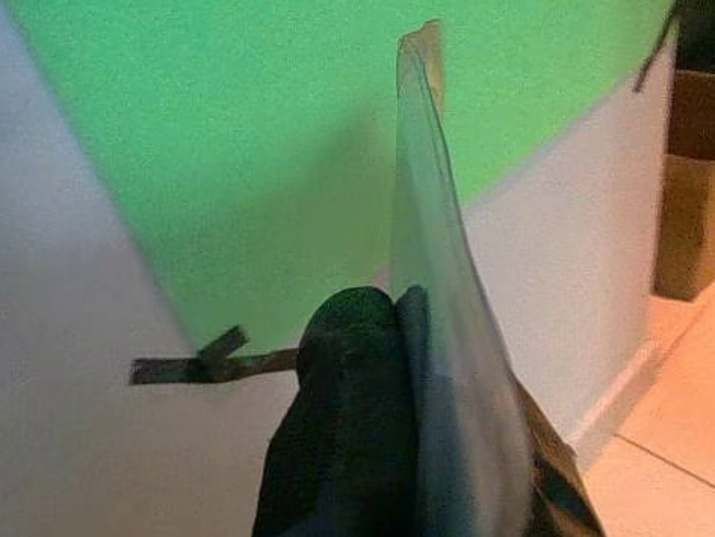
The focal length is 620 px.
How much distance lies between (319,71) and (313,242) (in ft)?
0.311

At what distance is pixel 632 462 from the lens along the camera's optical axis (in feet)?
2.661

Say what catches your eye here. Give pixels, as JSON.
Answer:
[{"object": "clear plastic tag", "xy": [446, 366]}]

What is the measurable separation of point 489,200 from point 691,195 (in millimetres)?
568

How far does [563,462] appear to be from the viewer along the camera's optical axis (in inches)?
2.49

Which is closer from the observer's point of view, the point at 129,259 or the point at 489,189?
the point at 129,259

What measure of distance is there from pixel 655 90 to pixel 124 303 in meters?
0.562

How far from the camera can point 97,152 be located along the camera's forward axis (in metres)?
0.260

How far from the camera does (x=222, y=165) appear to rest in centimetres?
30.2

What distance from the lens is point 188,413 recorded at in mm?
336

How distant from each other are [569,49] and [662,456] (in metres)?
0.586

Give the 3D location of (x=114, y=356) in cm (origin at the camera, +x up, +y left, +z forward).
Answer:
(-4.3, 11.9, 29.7)

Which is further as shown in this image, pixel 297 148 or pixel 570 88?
pixel 570 88

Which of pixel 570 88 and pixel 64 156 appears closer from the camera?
pixel 64 156

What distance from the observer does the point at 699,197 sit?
0.877 m

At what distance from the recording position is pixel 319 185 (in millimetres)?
346

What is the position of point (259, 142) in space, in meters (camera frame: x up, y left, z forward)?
(0.063, 0.050, 0.312)

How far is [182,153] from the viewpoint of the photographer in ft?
0.938
